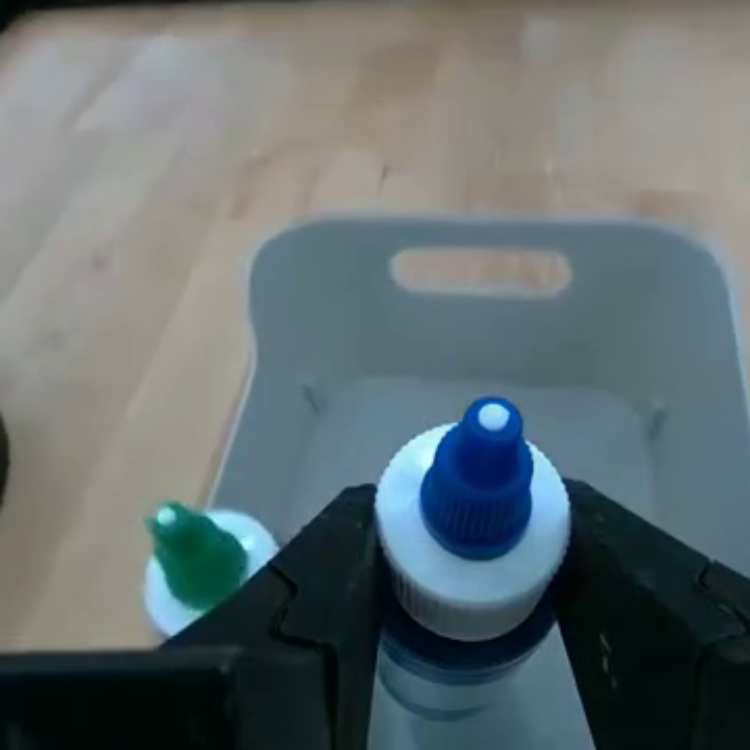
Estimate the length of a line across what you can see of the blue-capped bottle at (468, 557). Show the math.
Physical size ≈ 2.2 cm
Edges: (385, 559), (562, 555)
Apparent size = sqrt((562 - 385)^2 + (559 - 555)^2) = 177 px
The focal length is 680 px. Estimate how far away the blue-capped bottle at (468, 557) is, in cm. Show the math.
Depth = focal length * physical size / apparent size = 680 * 2.2 / 177 = 8.5 cm
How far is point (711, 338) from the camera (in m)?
0.187
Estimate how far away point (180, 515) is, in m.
0.113
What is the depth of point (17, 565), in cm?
24.3
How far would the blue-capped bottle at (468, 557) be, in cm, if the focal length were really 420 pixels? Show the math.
Depth = focal length * physical size / apparent size = 420 * 2.2 / 177 = 5.2 cm
